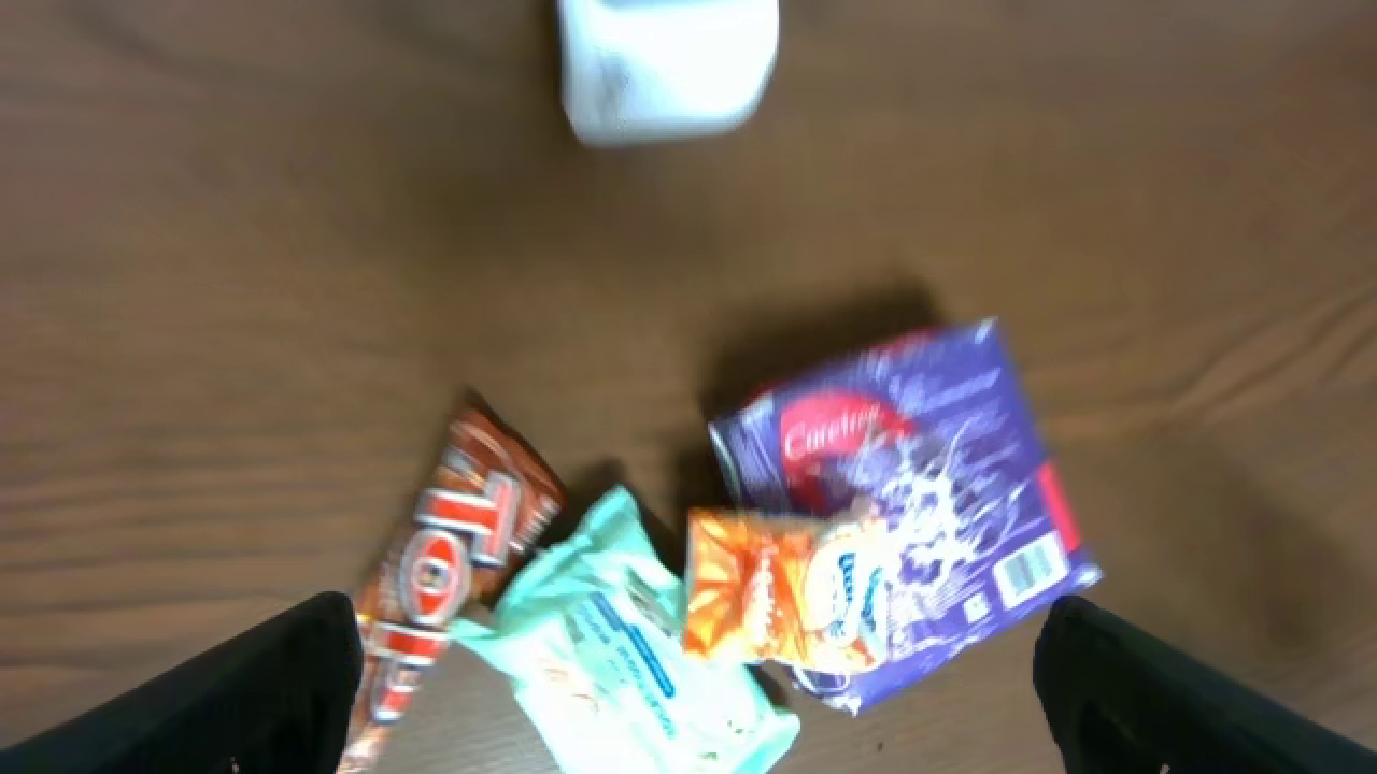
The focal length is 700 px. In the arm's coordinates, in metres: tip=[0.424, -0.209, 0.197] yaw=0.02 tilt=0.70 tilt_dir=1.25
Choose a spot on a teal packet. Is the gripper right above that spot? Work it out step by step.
Teal packet: at (637, 708)
Where the gripper would land: (565, 565)
Offset right in the picture ≈ 0.028 m
Offset up in the picture ≈ -0.051 m
Picture right, in the arm's axes = (cos(yaw), sin(yaw)) = (cos(0.02), sin(0.02)) = (1.000, 0.020)
Picture up, in the arm's axes = (-sin(yaw), cos(yaw)) = (-0.020, 1.000)
Move = offset right × picture right + offset up × picture up = 0.028 × (1.000, 0.020) + (-0.051) × (-0.020, 1.000) = (0.029, -0.050) m
Target = tip + move = (0.424, -0.209) + (0.029, -0.050) = (0.453, -0.259) m
Length of the move = √(0.029² + (-0.050)²) = 0.058 m
Lined up (within 0.02 m)? 0.058 ≥ 0.02, so no
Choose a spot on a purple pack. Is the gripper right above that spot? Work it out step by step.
Purple pack: at (896, 428)
Where the gripper would land: (565, 565)
Offset right in the picture ≈ 0.119 m
Offset up in the picture ≈ 0.052 m
Picture right, in the arm's axes = (cos(yaw), sin(yaw)) = (cos(0.02), sin(0.02)) = (1.000, 0.020)
Picture up, in the arm's axes = (-sin(yaw), cos(yaw)) = (-0.020, 1.000)
Move = offset right × picture right + offset up × picture up = 0.119 × (1.000, 0.020) + 0.052 × (-0.020, 1.000) = (0.118, 0.054) m
Target = tip + move = (0.424, -0.209) + (0.118, 0.054) = (0.542, -0.155) m
Length of the move = √(0.118² + 0.054²) = 0.130 m
Lined up (within 0.02 m)? 0.130 ≥ 0.02, so no
